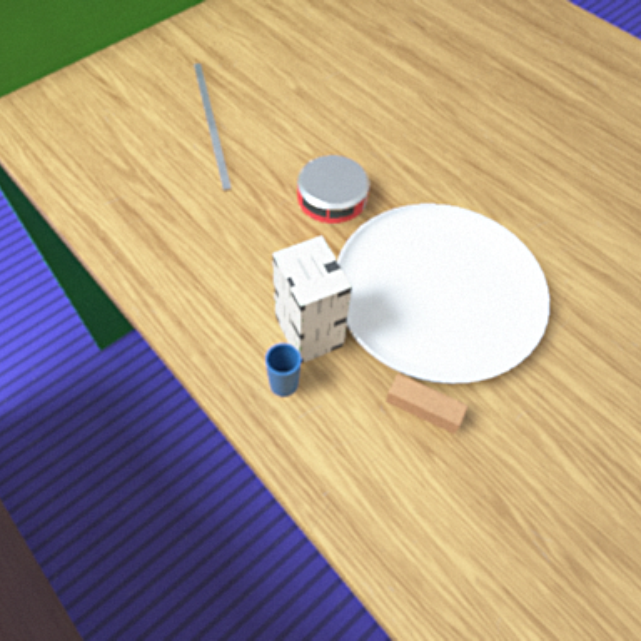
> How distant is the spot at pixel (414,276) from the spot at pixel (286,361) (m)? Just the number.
0.185
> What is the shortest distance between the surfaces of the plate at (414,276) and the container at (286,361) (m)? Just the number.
0.069
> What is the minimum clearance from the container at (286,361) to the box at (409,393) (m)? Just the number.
0.087
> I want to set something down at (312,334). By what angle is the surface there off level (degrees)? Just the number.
90
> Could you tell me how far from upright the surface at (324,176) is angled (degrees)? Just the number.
90
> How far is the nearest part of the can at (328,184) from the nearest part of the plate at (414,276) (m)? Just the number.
0.023
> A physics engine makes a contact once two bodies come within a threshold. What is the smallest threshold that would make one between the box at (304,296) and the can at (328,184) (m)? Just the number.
0.106
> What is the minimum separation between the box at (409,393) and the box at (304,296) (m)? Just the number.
0.065
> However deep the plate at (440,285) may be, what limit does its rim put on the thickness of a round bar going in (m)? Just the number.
0.223
